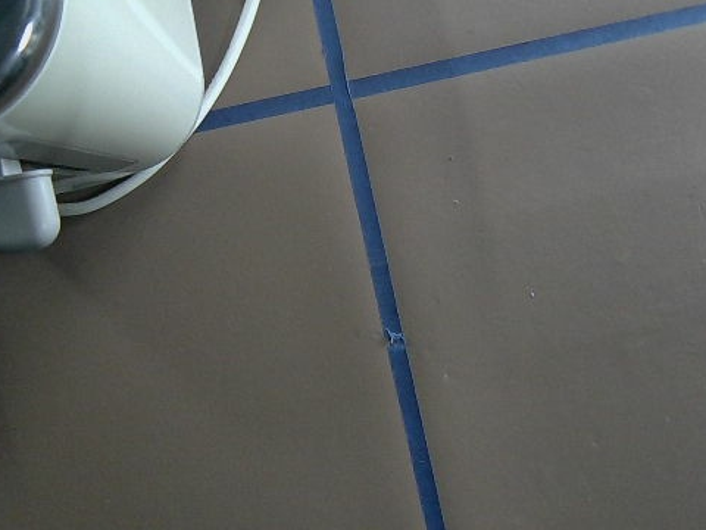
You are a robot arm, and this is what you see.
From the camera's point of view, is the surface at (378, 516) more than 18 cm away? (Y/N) Y
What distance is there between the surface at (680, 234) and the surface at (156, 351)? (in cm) About 28.8 cm
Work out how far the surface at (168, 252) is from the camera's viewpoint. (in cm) About 37.3 cm
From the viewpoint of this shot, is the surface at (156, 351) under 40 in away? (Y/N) Y
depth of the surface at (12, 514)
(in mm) About 386 mm
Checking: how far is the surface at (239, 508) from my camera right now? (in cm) About 37.9 cm
